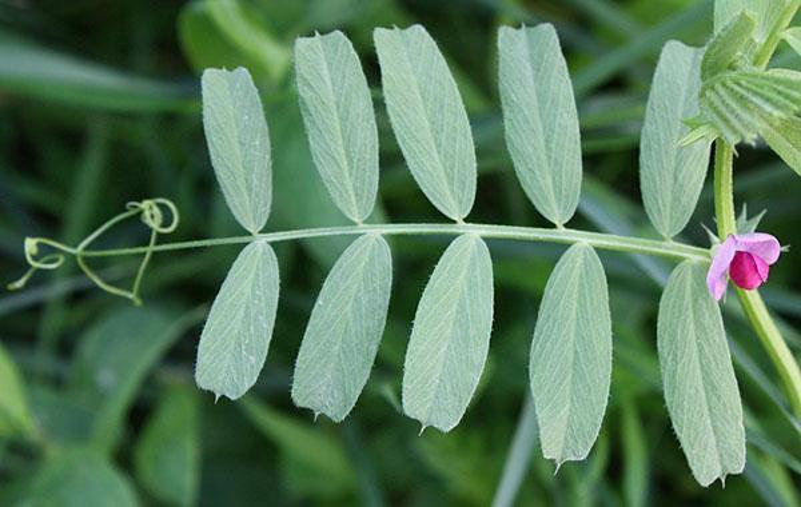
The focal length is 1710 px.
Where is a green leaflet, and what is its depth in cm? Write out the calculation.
Pixel: (700, 376)
Edges: (681, 264), (716, 478)
Span in the image = √((716 - 681)² + (478 - 264)²) = 217 px
Physical span ≈ 2.1 cm
Depth = focal length × physical span / span in the image = 1710 × 2.1 / 217 = 16.5 cm
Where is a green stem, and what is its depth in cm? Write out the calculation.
Pixel: (427, 228)
Edges: (48, 244), (705, 250)
Span in the image = √((705 - 48)² + (250 - 244)²) = 657 px
Physical span ≈ 6.7 cm
Depth = focal length × physical span / span in the image = 1710 × 6.7 / 657 = 17.4 cm
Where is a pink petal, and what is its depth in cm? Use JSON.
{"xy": [721, 267], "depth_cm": 16.8}
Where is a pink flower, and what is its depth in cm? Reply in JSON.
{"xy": [742, 262], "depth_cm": 16.8}
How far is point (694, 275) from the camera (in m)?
0.175
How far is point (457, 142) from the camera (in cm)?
17.9
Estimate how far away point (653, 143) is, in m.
0.181
